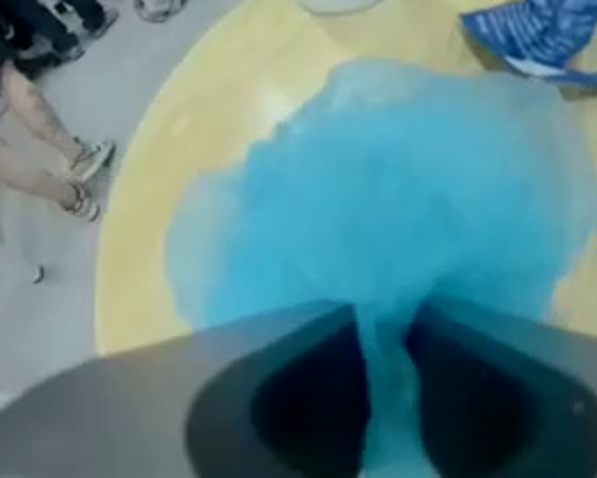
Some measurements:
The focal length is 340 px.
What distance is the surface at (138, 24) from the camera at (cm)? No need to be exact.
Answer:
The camera is 175 centimeters from the surface at (138, 24).
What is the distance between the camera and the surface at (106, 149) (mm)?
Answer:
Maybe 1387 millimeters.
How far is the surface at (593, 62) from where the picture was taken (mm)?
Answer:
Somewhere near 151 millimeters.
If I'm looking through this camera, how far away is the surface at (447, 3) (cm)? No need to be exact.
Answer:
The surface at (447, 3) sits about 20 centimeters away.
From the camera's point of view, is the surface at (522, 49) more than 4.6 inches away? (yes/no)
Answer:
yes
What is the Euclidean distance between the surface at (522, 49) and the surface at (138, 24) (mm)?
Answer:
It comes to 2237 millimeters.
